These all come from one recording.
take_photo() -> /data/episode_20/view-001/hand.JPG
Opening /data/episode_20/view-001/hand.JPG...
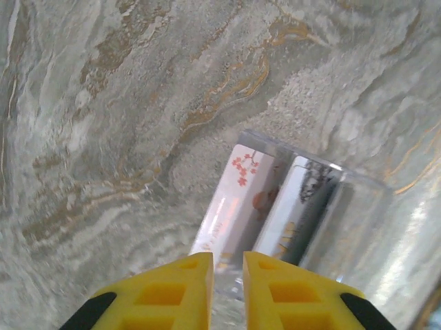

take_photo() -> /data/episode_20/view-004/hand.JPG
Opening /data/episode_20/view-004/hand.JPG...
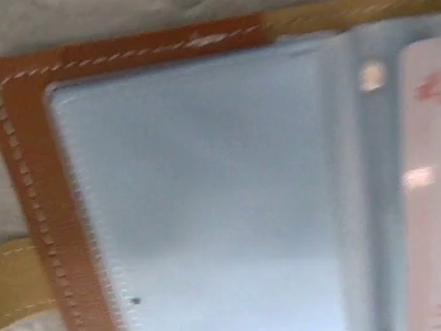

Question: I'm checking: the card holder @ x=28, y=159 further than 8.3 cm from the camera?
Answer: Yes.

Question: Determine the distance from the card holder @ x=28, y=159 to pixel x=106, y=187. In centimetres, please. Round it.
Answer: 2 cm.

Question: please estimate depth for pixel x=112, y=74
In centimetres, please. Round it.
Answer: 11 cm.

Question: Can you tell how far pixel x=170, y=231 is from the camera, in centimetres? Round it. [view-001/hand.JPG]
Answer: 23 cm.

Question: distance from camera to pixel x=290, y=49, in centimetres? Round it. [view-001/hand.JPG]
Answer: 21 cm.

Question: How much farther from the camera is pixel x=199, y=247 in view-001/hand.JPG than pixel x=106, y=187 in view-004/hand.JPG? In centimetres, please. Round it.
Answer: 5 cm.

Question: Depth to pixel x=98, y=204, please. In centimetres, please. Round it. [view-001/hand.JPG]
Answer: 24 cm.

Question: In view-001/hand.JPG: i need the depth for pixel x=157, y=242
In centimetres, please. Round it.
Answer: 24 cm.

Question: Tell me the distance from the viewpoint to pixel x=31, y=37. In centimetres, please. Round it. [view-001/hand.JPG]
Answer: 24 cm.

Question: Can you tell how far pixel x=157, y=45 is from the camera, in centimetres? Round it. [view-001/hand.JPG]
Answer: 22 cm.

